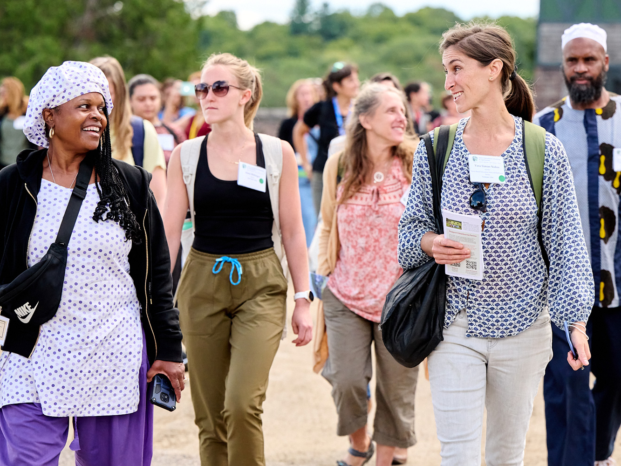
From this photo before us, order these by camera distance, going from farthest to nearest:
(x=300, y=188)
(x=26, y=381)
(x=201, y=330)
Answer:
(x=300, y=188) > (x=201, y=330) > (x=26, y=381)

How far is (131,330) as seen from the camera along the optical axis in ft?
18.8

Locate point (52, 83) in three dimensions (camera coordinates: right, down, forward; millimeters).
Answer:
(-883, -511, 5590)

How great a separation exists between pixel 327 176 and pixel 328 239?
35 centimetres

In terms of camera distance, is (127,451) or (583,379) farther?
(583,379)

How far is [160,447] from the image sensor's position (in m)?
10.0

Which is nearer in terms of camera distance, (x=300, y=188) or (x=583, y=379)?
(x=583, y=379)

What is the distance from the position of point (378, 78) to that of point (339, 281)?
2.60 metres

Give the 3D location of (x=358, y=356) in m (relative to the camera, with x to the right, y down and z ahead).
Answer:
(0.25, 0.64, 8.57)

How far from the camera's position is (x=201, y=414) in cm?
764

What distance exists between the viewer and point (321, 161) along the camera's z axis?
628 inches

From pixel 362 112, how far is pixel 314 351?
4.47 ft

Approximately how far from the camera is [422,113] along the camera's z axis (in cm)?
2192

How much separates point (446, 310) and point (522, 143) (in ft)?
2.16

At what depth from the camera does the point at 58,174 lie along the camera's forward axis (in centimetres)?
572

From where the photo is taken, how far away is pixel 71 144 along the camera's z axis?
5.71 metres

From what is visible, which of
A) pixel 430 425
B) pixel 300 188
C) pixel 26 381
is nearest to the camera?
pixel 26 381

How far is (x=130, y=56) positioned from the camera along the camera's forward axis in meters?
53.5

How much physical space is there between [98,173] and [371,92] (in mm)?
3591

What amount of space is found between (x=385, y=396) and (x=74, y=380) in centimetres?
336

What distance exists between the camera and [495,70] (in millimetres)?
5850

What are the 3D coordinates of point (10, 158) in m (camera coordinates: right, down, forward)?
(-3.40, -0.85, 18.53)

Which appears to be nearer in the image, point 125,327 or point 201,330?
point 125,327
